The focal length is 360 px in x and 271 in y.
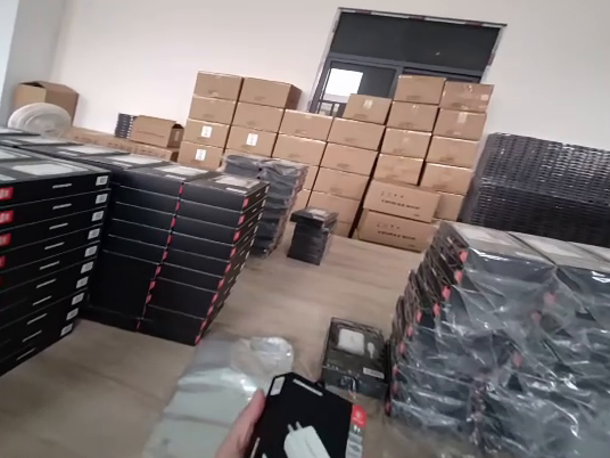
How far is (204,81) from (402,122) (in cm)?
144.1

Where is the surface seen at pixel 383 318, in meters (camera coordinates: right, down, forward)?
(0.161, 0.232, 0.842)

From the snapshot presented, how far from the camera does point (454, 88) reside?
6.778ft

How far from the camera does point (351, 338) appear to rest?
0.71m

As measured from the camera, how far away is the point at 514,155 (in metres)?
2.40

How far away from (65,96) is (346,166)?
271.7 cm

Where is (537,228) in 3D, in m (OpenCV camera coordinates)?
(1.401, -0.028, 2.296)

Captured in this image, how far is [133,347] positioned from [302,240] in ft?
1.77

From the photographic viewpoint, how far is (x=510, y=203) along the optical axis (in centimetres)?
235.4

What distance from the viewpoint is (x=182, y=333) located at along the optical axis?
64.2 cm

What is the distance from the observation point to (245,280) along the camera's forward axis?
2.928 ft

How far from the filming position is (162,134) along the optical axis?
3.03 metres

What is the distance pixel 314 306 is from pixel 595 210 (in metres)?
2.34

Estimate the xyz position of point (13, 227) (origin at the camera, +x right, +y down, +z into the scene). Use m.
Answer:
(-0.311, -0.004, 0.389)

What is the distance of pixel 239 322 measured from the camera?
0.72m

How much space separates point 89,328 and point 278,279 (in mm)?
406

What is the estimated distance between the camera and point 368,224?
7.269ft
